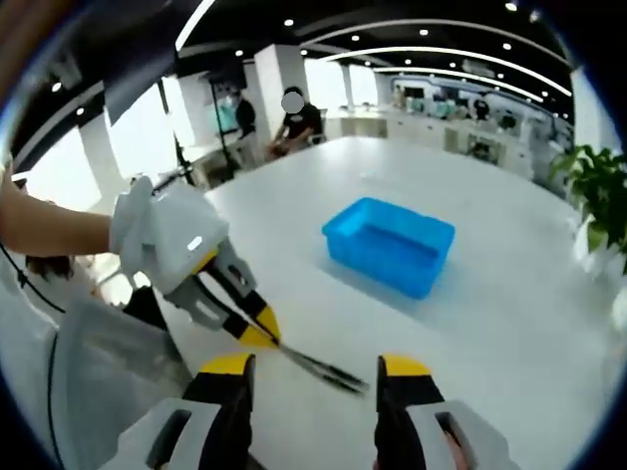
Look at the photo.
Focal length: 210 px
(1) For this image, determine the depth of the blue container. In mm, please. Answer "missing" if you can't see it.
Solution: 333 millimeters or so.
